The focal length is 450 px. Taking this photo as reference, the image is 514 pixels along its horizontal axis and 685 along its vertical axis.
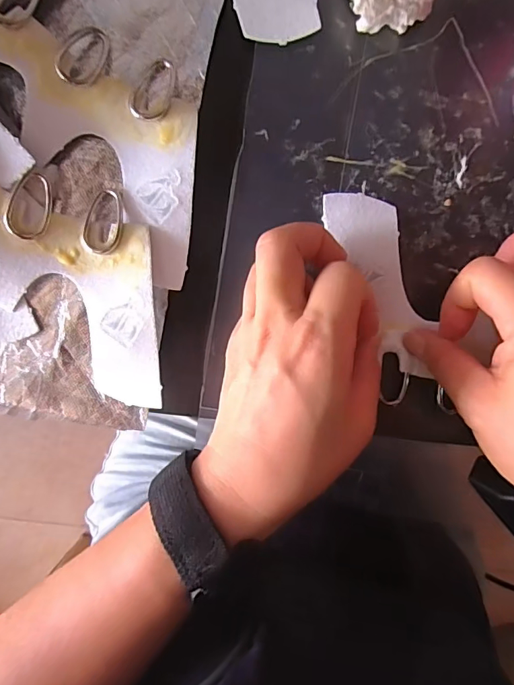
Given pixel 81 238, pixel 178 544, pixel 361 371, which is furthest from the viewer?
pixel 81 238

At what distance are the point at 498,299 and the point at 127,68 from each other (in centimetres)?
21.2

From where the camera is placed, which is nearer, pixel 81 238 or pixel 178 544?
pixel 178 544

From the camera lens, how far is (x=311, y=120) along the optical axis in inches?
9.18

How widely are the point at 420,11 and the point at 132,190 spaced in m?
0.165

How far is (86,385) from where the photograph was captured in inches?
9.66

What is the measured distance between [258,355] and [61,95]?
161 millimetres

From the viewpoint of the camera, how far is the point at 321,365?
0.592ft

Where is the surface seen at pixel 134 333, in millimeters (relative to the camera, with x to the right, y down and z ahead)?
(-63, -5, 233)

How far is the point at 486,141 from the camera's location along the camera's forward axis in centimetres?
23.4

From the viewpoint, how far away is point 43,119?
224 mm

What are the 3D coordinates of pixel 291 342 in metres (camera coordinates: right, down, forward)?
(0.014, 0.000, 0.187)

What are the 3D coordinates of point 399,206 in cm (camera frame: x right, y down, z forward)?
(7.4, -7.0, 23.5)

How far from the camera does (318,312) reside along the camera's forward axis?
189 millimetres

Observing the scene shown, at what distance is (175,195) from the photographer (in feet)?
0.761

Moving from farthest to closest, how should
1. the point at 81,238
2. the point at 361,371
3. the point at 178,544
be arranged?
the point at 81,238 > the point at 361,371 > the point at 178,544

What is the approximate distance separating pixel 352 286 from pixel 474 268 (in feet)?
0.181

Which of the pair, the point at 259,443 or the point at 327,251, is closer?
the point at 259,443

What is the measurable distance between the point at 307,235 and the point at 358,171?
0.058m

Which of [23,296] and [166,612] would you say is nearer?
[166,612]

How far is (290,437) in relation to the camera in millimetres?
179

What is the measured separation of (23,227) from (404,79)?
0.207m

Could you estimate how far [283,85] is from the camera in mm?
231
